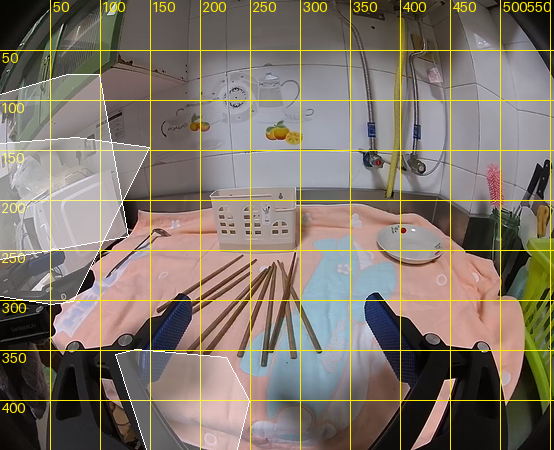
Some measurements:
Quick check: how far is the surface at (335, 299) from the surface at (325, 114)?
approx. 458 millimetres

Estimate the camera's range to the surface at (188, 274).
approx. 439 millimetres

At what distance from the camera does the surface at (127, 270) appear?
approx. 432 millimetres

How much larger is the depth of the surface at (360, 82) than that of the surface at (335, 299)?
approx. 80 millimetres

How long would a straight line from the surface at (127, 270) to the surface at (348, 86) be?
approx. 746 millimetres

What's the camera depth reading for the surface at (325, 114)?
approx. 494 millimetres

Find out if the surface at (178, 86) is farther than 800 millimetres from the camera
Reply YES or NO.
NO

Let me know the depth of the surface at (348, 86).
approx. 446 millimetres

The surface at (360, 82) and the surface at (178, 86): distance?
approx. 528 millimetres

